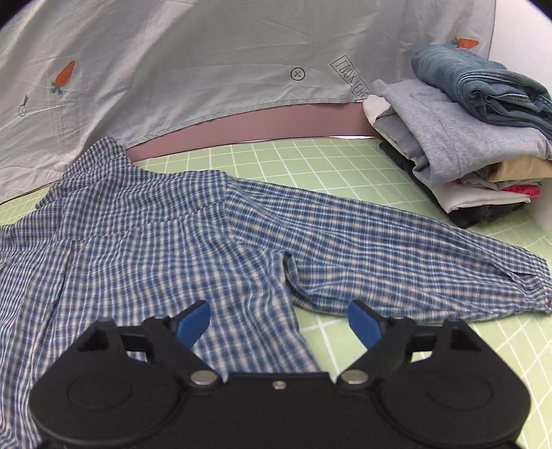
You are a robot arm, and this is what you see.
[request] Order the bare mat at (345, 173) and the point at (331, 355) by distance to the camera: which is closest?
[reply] The point at (331, 355)
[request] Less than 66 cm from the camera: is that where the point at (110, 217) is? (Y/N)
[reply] Y
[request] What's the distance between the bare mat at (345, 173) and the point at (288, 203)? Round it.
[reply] 13 cm
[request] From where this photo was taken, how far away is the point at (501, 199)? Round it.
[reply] 26 cm
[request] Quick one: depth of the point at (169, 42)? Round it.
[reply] 29 cm
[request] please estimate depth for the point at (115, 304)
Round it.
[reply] 19 cm
